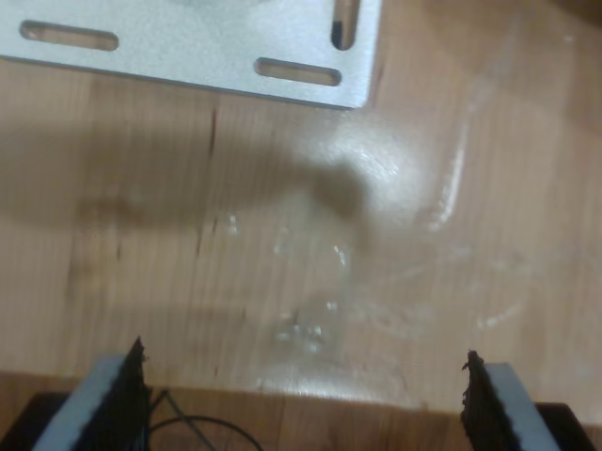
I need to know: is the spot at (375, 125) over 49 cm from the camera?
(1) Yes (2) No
(2)
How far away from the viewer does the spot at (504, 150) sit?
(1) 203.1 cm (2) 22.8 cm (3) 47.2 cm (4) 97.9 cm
(2)
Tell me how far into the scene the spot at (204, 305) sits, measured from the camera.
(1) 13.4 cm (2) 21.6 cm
(2)
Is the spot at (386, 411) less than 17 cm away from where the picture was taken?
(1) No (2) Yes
(1)
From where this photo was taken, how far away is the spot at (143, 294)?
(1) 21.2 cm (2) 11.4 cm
(1)
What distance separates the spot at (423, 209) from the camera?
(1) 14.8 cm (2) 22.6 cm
(2)
